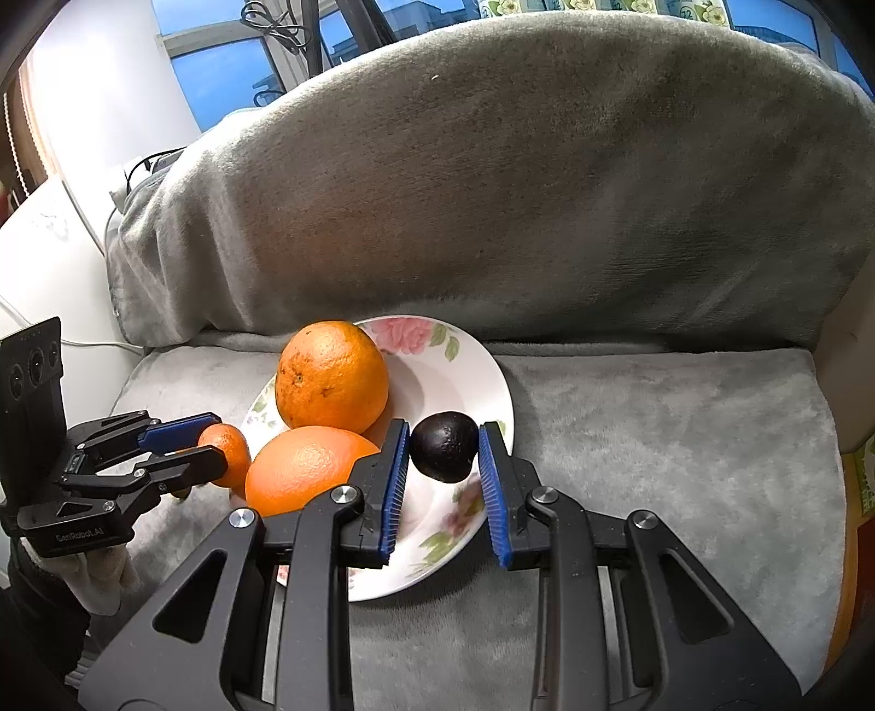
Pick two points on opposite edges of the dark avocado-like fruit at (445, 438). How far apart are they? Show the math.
Real span ≈ 2.7 cm
Endpoints: (430, 478), (456, 411)
Span in the image = √((456 - 430)² + (478 - 411)²) = 72 px
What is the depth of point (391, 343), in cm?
22.2
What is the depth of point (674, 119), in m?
0.09
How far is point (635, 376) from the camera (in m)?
0.17
